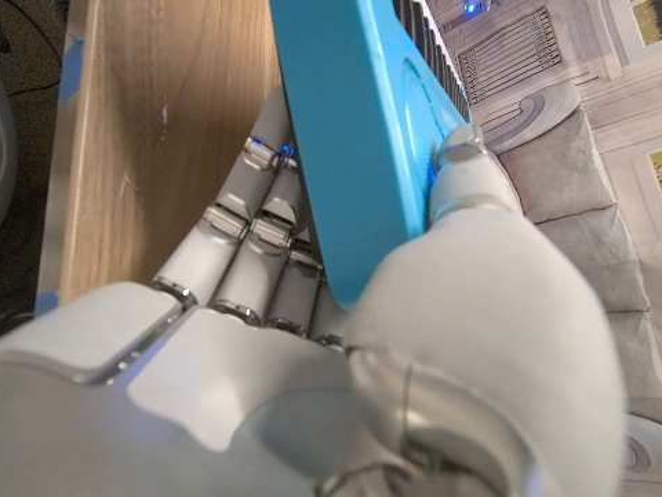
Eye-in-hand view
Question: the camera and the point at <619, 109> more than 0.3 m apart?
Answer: yes

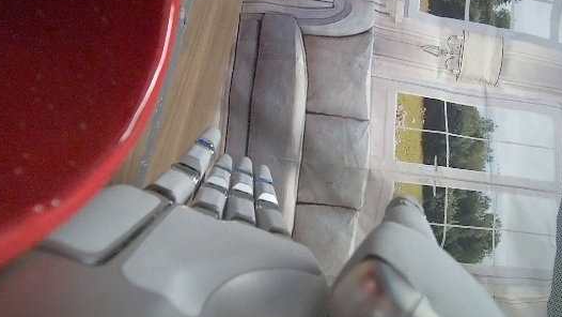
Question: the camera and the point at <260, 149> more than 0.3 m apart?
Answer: yes

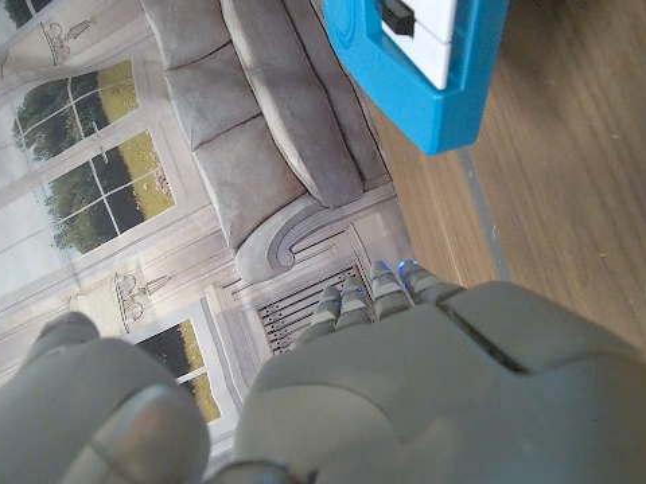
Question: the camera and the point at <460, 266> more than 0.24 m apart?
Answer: yes

